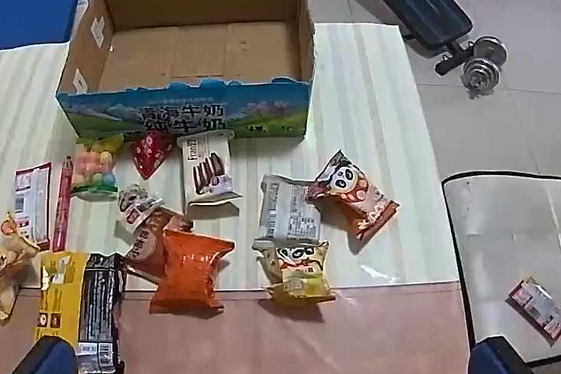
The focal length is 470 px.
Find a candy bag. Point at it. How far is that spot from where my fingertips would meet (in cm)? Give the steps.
Where the fingertips would meet: at (278, 333), depth ≈ 12.9 cm
Candy bag: at (342, 183), depth ≈ 57.0 cm
Forward = object depth - fingertip depth = 57.0 - 12.9 = 44.1 cm
Right of the fingertips ≈ 8.2 cm
Down from the fingertips ≈ -6.0 cm
Straight-line distance = √(forward² + right² + down²) = √(44.1² + 8.2² + (-6.0)²) = 45.3 cm
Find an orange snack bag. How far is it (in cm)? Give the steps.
Location: (189, 287)
Opposite edges: (185, 308), (200, 234)
Size in the image = √((200 - 185)² + (308 - 234)²) = 76 px
Physical size ≈ 8.7 cm
Distance = focal length · physical size / size in the image = 470 · 8.7 / 76 = 53.8 cm
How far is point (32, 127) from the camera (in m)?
0.666
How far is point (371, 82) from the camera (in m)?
0.699
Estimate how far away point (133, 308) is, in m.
0.533
